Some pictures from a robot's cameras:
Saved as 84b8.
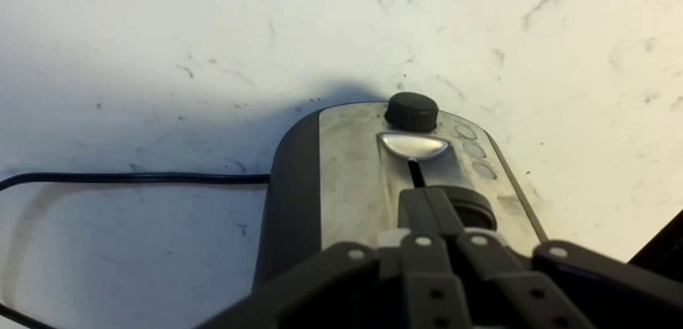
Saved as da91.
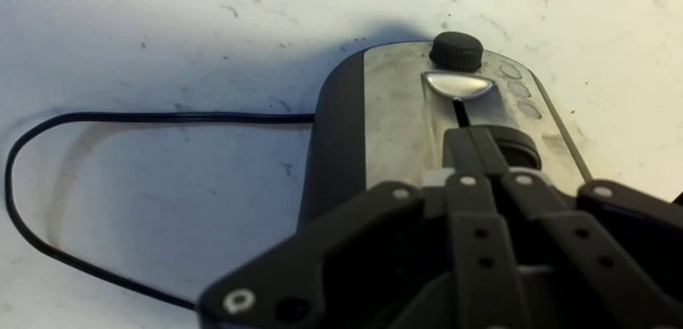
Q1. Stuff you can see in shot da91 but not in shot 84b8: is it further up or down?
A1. down

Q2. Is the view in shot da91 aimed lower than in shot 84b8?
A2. yes

